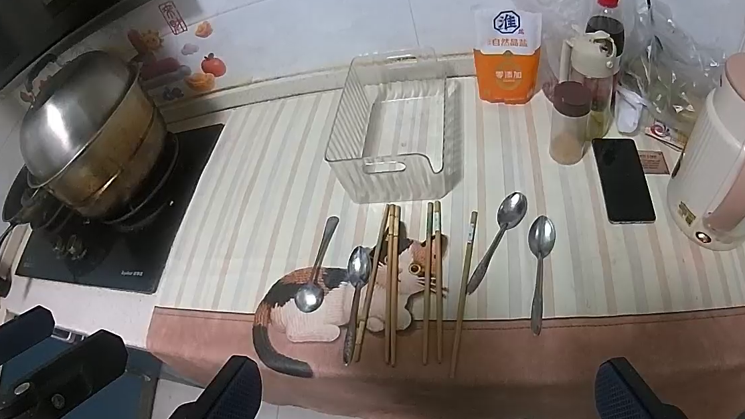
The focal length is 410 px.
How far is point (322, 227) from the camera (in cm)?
61.2
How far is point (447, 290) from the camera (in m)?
0.530
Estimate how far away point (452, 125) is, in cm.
68.1
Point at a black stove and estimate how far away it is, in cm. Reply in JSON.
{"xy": [123, 252], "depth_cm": 65.7}
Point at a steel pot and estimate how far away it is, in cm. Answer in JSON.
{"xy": [94, 134], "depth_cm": 48.1}
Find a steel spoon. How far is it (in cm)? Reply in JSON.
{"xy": [514, 207], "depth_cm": 56.2}
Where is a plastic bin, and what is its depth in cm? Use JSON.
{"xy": [395, 137], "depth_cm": 68.9}
